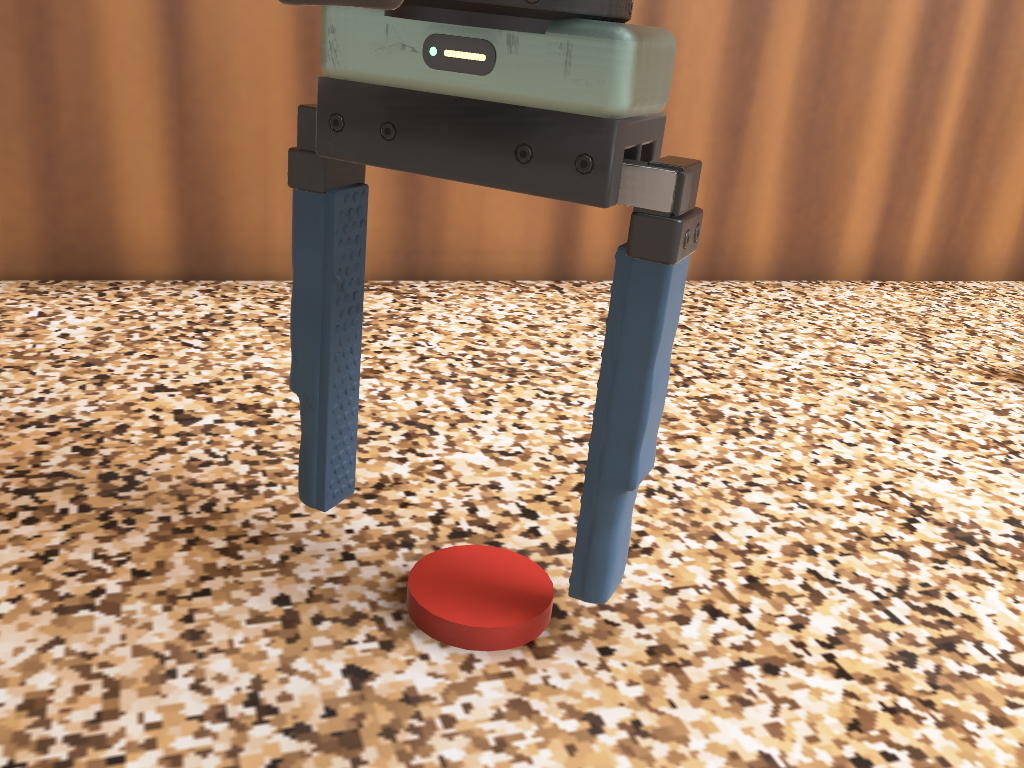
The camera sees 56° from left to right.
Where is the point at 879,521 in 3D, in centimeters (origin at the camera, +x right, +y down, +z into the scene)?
(14.2, 5.3, 37.0)

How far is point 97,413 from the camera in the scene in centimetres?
38.9

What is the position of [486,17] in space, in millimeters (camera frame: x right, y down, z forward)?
(-6, -80, 210)

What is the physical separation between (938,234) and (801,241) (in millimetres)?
129

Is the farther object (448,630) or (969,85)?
(969,85)

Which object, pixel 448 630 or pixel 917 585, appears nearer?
pixel 448 630

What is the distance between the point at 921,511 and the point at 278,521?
24.8cm

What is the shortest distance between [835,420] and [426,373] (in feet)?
0.65

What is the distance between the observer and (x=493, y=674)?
0.861ft

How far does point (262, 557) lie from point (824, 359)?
36.5 cm

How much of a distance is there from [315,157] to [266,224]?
0.33 metres

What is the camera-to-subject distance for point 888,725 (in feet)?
0.85

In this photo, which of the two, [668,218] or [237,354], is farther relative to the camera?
[237,354]

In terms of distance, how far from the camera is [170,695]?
0.794 feet

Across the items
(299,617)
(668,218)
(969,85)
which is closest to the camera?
(668,218)

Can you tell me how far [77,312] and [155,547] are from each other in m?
0.24

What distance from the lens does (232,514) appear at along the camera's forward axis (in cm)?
32.7

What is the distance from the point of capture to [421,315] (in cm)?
55.3

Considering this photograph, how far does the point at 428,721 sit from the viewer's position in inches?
9.55

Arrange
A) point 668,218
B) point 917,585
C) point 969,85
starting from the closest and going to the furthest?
1. point 668,218
2. point 917,585
3. point 969,85

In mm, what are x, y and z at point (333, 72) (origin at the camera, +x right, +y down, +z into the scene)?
(-44, -77, 238)

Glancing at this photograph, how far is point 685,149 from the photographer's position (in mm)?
651

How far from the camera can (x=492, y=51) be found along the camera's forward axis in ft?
0.72
